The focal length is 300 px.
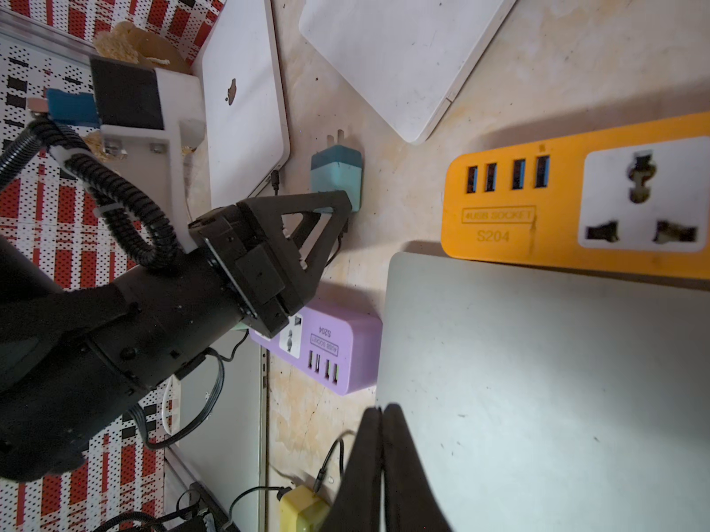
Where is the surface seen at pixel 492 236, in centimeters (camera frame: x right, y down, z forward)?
(6.4, -1.3, 13.4)

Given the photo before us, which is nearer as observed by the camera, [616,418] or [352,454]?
[352,454]

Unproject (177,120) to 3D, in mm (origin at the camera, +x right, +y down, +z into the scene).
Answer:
(-95, -74, 169)

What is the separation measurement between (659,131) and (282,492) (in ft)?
1.178

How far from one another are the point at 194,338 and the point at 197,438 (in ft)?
1.384

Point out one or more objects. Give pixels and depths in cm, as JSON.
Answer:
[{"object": "orange power strip", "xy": [526, 231], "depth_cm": 12.3}, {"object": "purple power strip", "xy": [341, 349], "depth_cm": 20.9}, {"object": "charger", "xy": [336, 172], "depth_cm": 22.6}]

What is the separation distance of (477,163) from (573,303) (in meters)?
0.073

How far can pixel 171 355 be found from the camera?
0.542ft

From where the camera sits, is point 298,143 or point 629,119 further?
point 298,143

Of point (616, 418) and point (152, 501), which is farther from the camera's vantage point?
point (152, 501)

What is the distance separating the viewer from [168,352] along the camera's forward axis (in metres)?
0.163

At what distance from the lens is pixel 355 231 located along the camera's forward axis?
0.816 ft

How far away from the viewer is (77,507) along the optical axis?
0.598m

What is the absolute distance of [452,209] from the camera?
14.9 centimetres

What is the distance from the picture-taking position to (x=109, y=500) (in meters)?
0.626

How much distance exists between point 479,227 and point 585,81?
8.2cm

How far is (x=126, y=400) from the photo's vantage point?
0.157 meters

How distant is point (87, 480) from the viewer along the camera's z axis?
1.995ft
